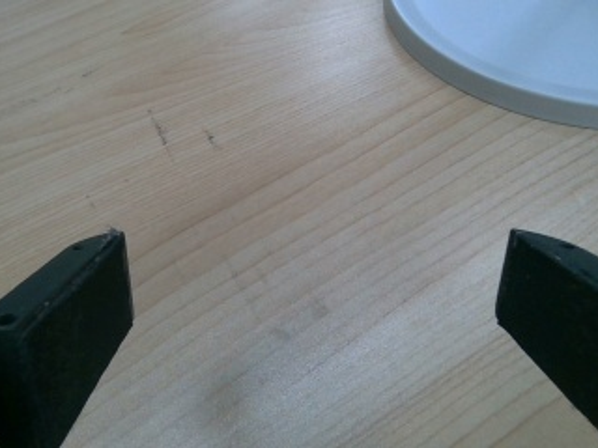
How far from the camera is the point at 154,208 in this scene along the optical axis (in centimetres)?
17.8

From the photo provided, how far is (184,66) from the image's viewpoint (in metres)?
0.229

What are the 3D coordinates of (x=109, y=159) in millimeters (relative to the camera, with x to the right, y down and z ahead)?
(-94, -32, 195)

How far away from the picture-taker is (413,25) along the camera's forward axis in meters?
0.215

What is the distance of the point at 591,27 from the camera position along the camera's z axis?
207 mm

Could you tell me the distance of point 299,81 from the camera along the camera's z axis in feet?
0.705

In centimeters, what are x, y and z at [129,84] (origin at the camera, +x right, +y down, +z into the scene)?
(-9.6, -7.9, 22.4)

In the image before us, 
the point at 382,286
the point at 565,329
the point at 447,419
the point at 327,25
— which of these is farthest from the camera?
the point at 327,25

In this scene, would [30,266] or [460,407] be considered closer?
[460,407]

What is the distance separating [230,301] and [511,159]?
132mm

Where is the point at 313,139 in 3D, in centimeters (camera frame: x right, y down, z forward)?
(0.6, -4.0, 19.3)

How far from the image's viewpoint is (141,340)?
146 mm

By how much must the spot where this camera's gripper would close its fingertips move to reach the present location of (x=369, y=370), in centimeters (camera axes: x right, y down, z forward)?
(2.2, 4.1, 2.3)

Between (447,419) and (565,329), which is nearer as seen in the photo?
(565,329)

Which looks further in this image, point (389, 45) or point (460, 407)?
point (389, 45)

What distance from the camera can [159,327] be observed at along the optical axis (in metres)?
0.148

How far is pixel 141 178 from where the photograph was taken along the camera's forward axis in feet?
0.614

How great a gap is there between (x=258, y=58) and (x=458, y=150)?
0.391 feet

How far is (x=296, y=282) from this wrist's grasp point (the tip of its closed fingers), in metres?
0.044

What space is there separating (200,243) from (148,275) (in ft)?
0.081

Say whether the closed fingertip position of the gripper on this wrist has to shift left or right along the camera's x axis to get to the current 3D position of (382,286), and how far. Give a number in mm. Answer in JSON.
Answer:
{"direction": "right", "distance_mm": 29}

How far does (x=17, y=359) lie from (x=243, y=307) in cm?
9.7

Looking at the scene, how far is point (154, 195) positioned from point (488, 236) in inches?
5.57

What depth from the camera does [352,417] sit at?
0.130 meters

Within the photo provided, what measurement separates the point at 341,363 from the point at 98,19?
0.882 feet

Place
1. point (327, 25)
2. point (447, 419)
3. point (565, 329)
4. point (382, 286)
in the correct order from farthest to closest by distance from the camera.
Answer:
point (327, 25)
point (382, 286)
point (447, 419)
point (565, 329)

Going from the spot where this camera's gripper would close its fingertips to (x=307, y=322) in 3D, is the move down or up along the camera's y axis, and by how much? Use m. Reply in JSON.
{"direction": "down", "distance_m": 0.028}
